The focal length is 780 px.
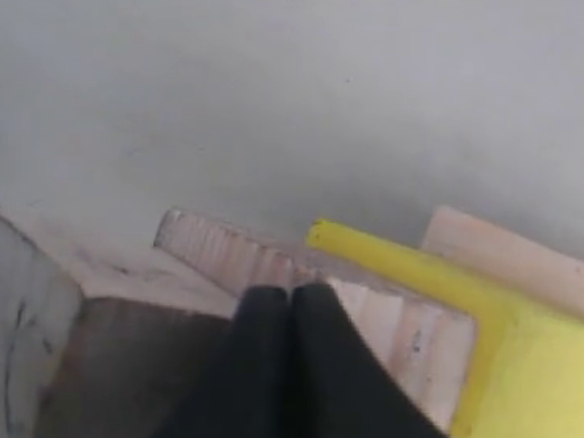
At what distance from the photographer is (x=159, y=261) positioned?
0.143 metres

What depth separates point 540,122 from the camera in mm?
318

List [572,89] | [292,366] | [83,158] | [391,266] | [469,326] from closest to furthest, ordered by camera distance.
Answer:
[292,366] < [469,326] < [391,266] < [572,89] < [83,158]

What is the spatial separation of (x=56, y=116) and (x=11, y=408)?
0.511 meters

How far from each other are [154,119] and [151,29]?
72mm

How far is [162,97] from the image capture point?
0.503 metres

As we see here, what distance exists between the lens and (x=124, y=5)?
0.561 m

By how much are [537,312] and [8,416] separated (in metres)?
0.108

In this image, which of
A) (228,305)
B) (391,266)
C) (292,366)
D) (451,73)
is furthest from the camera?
(451,73)

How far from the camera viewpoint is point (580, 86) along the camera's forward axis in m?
0.310

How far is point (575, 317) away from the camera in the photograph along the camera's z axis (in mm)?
212

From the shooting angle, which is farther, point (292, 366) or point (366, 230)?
point (366, 230)

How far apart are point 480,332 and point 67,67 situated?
50.3 cm

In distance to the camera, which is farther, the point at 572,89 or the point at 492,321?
the point at 572,89

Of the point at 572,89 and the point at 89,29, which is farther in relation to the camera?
the point at 89,29

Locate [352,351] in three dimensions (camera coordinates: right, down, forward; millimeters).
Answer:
(7, 16, 97)

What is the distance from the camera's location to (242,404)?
8.6 centimetres

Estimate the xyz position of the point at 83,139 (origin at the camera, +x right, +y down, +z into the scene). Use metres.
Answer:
(-0.150, -0.057, 0.556)

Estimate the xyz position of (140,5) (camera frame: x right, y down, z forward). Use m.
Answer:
(-0.109, -0.153, 0.546)

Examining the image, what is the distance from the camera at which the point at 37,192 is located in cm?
58.4

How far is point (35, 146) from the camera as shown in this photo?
602 mm

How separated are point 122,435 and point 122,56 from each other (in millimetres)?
467

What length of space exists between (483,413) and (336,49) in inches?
10.78
